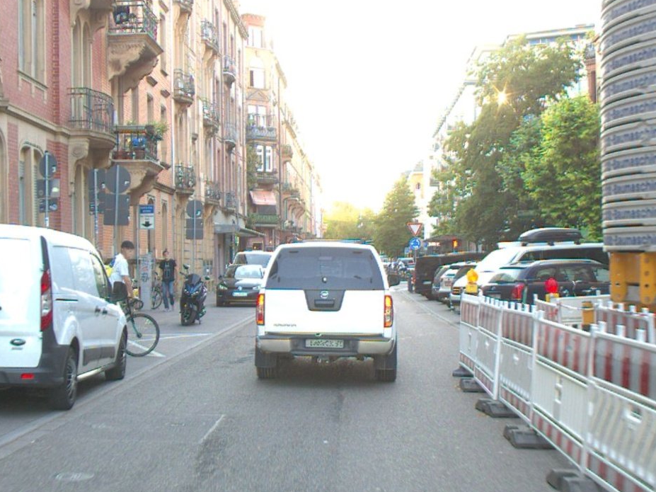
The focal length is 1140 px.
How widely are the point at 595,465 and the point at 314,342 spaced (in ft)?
21.6

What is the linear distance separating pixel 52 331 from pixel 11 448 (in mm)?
1941

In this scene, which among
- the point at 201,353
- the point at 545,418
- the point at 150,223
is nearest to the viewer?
the point at 545,418

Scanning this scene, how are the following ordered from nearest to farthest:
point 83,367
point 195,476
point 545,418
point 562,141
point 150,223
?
point 195,476 < point 545,418 < point 83,367 < point 150,223 < point 562,141

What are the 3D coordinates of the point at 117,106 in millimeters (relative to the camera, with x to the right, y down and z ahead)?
(-6298, -3978, 33967)

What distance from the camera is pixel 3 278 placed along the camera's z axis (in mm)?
11042

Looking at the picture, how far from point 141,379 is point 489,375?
4594 millimetres

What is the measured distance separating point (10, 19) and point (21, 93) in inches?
60.9

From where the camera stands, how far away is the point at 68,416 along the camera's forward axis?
11.3m

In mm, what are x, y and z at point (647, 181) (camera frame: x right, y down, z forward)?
(3441, -660, 12458)

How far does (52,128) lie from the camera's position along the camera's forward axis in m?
26.5

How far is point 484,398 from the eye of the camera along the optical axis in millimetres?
12364

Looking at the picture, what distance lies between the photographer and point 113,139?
29.4 m

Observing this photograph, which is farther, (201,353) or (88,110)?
(88,110)

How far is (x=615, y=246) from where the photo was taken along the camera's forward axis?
13212 mm

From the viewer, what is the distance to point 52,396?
37.6ft

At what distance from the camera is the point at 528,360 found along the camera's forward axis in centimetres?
1061

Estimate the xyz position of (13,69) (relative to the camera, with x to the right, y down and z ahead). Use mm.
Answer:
(-6607, -3535, 23813)

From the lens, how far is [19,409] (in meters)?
11.4

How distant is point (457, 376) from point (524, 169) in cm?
3996

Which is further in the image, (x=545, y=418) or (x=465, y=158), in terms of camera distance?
(x=465, y=158)

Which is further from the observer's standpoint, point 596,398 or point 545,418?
point 545,418

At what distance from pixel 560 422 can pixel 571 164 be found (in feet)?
132
